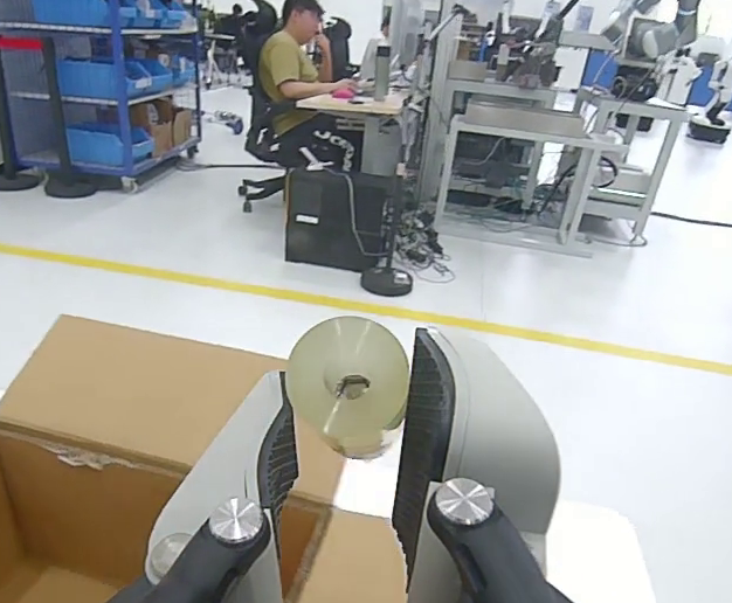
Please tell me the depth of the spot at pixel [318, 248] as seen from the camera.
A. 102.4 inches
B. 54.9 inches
A. 102.4 inches
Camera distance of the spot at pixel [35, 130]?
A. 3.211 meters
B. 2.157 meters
A. 3.211 meters
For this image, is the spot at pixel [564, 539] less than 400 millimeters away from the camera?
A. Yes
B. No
B. No
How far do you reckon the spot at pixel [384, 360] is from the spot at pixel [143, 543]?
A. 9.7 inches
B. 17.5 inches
B. 17.5 inches
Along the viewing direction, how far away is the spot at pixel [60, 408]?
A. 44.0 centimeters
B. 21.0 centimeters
A. 44.0 centimeters
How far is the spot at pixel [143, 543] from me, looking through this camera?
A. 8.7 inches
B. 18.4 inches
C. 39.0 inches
B. 18.4 inches
